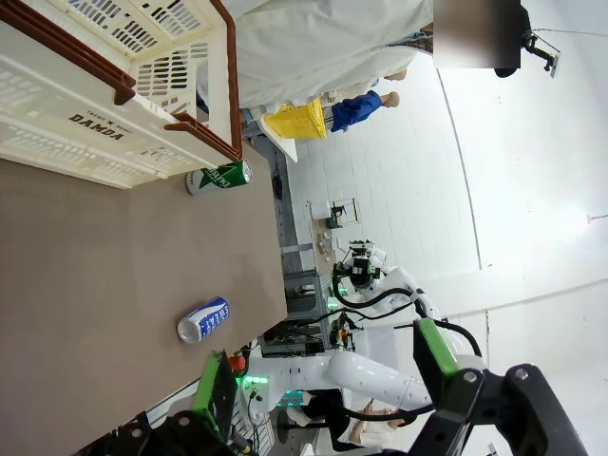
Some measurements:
**Question:** Edge to edge, how wide is the blue-and-white can at pixel (204, 320)? A rough figure will do. Use a full sentence.
**Answer:** A gripper closing on the blue-and-white can at pixel (204, 320) needs an opening of about 5cm.

**Question:** distance from camera to the blue-and-white can at pixel (204, 320)? A rough figure will do. Use a full sentence.
**Answer:** The camera is separated from the blue-and-white can at pixel (204, 320) by 61cm.

**Question:** Determine whether the green can at pixel (219, 177) or the basket is closer to the camera. Use a full sentence.
**Answer:** Comparing how far the green can at pixel (219, 177) and the basket are from the camera, the nearer is the basket.

